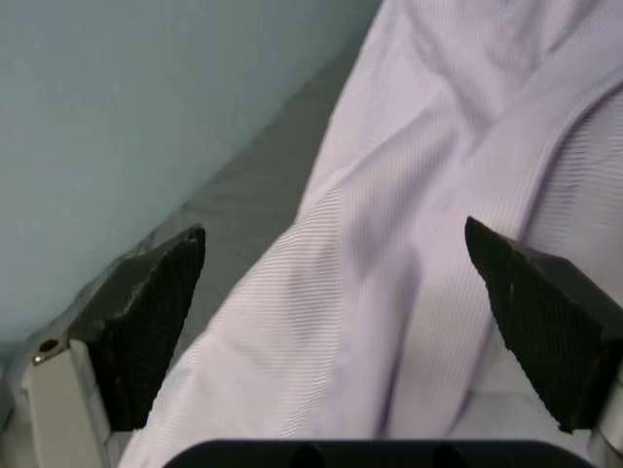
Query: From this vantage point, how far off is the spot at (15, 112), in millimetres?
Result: I'd say 454mm.
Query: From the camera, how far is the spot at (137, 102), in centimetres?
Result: Approximately 47.1cm.
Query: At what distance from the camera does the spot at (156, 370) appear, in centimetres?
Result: About 9.2cm.
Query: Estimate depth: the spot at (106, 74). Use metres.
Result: Maybe 0.433m.
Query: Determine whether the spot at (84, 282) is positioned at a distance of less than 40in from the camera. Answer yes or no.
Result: Yes.
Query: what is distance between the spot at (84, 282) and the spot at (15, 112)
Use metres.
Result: I get 0.419m.
